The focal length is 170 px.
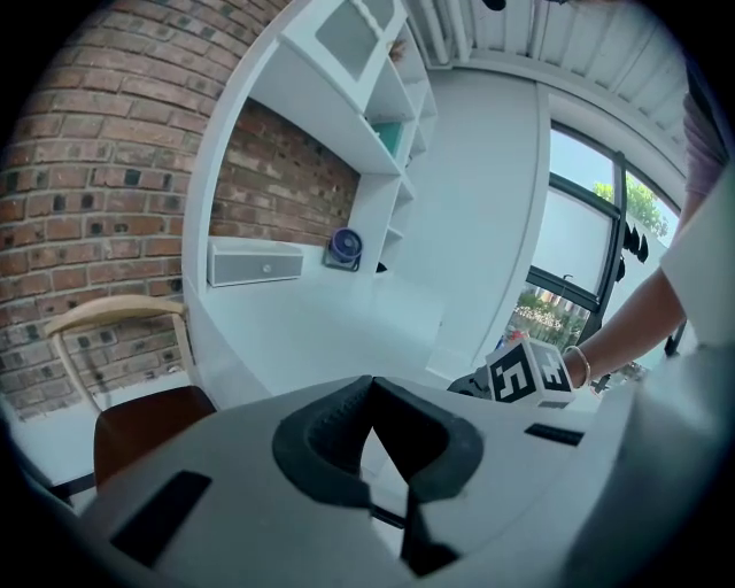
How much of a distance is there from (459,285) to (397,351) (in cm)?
94.7

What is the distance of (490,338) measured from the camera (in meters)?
1.027

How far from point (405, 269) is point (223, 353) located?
105.1 cm

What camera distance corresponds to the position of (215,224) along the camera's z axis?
1.364ft

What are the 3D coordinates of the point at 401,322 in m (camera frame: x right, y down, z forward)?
(0.072, 0.068, 0.384)

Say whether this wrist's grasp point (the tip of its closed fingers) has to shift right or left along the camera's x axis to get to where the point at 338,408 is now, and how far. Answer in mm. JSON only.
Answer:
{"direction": "left", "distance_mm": 23}

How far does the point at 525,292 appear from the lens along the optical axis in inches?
43.39

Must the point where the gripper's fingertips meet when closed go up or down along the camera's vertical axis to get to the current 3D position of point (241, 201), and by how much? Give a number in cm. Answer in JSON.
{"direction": "up", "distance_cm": 35.5}

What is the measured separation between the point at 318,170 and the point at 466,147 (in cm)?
96.4

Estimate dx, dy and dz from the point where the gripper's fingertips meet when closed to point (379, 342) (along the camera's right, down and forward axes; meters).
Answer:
(0.008, 0.029, 0.165)

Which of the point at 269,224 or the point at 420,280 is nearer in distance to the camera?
the point at 269,224

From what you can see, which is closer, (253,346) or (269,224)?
(253,346)

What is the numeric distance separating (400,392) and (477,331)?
121.9 cm

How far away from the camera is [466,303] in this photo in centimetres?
104.2

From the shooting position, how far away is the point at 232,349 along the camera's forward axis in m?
0.164

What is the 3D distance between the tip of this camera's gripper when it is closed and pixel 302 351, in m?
0.132

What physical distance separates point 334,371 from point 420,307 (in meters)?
0.412

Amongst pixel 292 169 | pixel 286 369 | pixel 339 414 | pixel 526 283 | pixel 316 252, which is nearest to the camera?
pixel 339 414

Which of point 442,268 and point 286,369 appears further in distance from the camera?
point 442,268

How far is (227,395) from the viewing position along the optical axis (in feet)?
0.385

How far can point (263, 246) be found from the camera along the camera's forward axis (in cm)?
41.8

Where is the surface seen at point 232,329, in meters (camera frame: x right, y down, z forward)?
(-0.183, 0.050, 0.195)

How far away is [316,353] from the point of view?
20.8 cm

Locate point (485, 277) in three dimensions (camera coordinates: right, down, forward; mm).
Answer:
(734, -94, 980)

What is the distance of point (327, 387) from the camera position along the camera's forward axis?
89mm

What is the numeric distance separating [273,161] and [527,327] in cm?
193.5

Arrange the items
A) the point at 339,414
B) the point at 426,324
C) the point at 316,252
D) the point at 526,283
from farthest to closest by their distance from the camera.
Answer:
the point at 526,283, the point at 316,252, the point at 426,324, the point at 339,414
